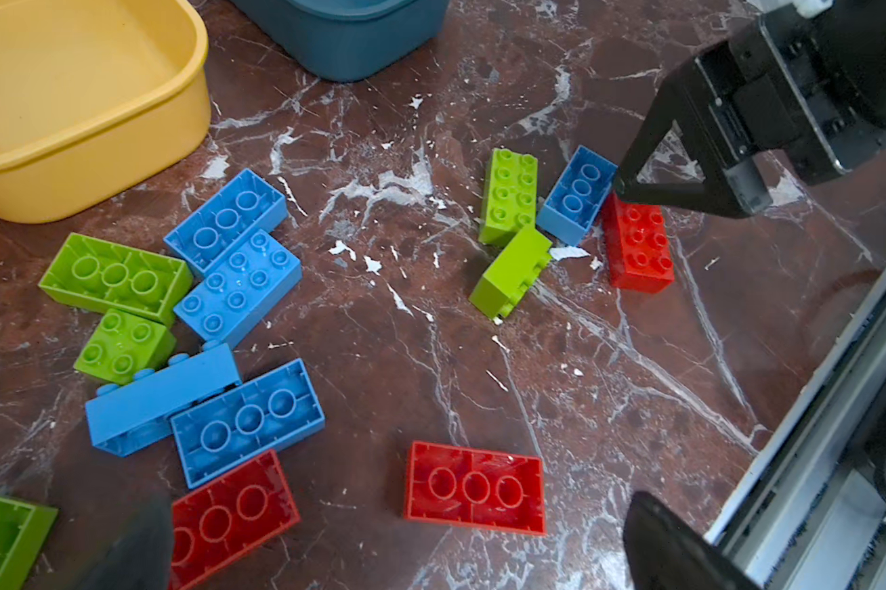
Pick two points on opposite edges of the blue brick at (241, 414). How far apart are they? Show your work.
Actual size ~ 3.1 cm
Edge pixels: (230, 390), (258, 452)
Size in the image = sqrt((258 - 230)**2 + (452 - 390)**2) = 68 px
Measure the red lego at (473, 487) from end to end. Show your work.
Actual size ~ 6.5 cm
Edge pixels: (407, 479), (543, 496)
Size in the image = sqrt((543 - 407)**2 + (496 - 479)**2) = 137 px
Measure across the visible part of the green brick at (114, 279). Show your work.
Actual size ~ 7.1 cm
Edge pixels: (51, 263), (182, 296)
Size in the image = sqrt((182 - 51)**2 + (296 - 263)**2) = 135 px
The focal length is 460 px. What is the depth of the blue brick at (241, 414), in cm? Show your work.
Depth = focal length * actual size / size in the image = 460 * 3.1 / 68 = 21.0 cm
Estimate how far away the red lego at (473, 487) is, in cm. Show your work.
Depth = focal length * actual size / size in the image = 460 * 6.5 / 137 = 21.8 cm
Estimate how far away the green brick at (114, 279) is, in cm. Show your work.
Depth = focal length * actual size / size in the image = 460 * 7.1 / 135 = 24.2 cm
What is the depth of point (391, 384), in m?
0.255
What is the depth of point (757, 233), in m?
0.339
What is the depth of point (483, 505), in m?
0.218
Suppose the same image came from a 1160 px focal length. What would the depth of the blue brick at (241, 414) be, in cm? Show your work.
Depth = focal length * actual size / size in the image = 1160 * 3.1 / 68 = 52.9 cm
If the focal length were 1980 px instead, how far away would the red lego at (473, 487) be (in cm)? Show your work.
Depth = focal length * actual size / size in the image = 1980 * 6.5 / 137 = 93.9 cm
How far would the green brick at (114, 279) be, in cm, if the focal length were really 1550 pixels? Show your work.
Depth = focal length * actual size / size in the image = 1550 * 7.1 / 135 = 81.5 cm
